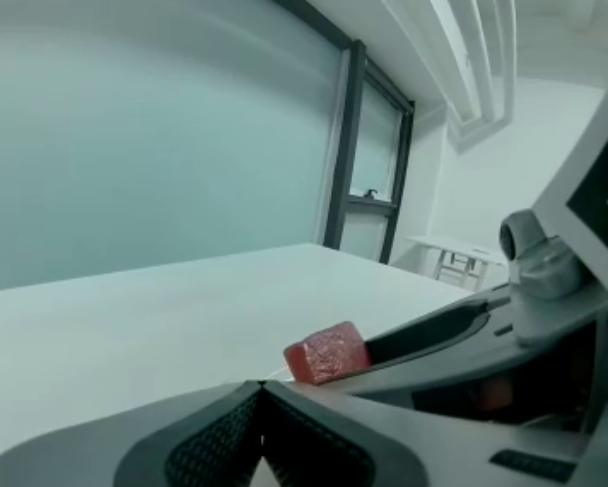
Let me know the depth of the point at (405, 105). Use centimetres. Round it. About 182 centimeters
camera to the meat seen at (328, 351) distance pls
Use centimetres. Round it. About 14 centimeters
Which would the camera see as farther away: the point at (434, 180) or the point at (231, 135)? The point at (434, 180)
